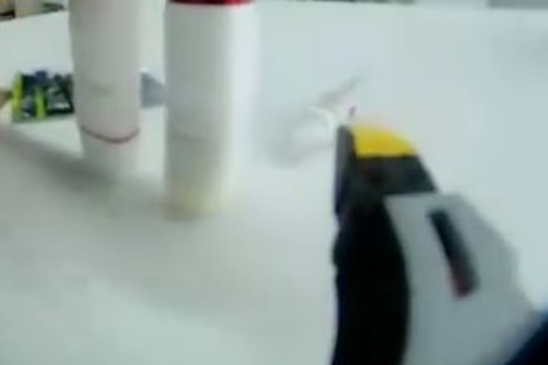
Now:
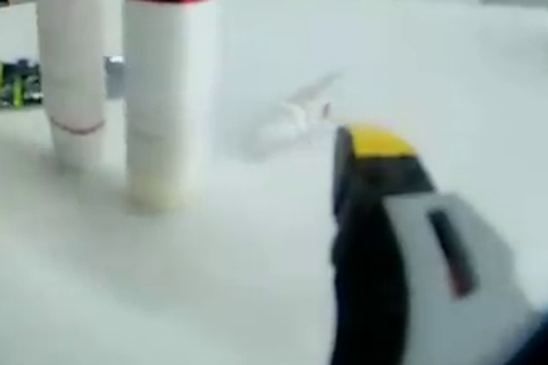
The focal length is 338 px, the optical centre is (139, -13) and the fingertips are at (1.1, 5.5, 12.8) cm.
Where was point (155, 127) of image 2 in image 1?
[196, 130]
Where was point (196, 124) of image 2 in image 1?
[236, 127]
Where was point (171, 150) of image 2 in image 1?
[212, 152]
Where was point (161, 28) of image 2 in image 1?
[204, 30]
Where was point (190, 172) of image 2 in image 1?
[230, 175]
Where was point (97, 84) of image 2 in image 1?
[132, 92]
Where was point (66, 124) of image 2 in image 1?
[100, 132]
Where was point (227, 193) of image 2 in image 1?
[264, 195]
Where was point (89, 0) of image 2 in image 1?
[125, 7]
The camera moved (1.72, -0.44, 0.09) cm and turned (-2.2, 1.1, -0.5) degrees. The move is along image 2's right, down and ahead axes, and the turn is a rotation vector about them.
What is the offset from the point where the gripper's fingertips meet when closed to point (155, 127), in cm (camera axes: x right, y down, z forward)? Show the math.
In image 1: (196, 130)
Lens distortion: too large to triangulate
Depth ≈ 15.6 cm
Right of the camera ≈ 0.7 cm
Down from the camera ≈ 6.9 cm
Offset = (right, down, depth) - fingertips = (0.7, 6.9, 15.6) - (1.1, 5.5, 12.8) = (-0.4, 1.4, 2.8) cm
Between the fingers? no
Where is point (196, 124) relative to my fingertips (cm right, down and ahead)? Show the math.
In image 1: (236, 127)
Lens distortion: too large to triangulate
Depth ≈ 15.7 cm
Right of the camera ≈ 2.8 cm
Down from the camera ≈ 6.9 cm
Offset = (right, down, depth) - fingertips = (2.8, 6.9, 15.7) - (1.1, 5.5, 12.8) = (1.7, 1.4, 2.9) cm
Between the fingers? no
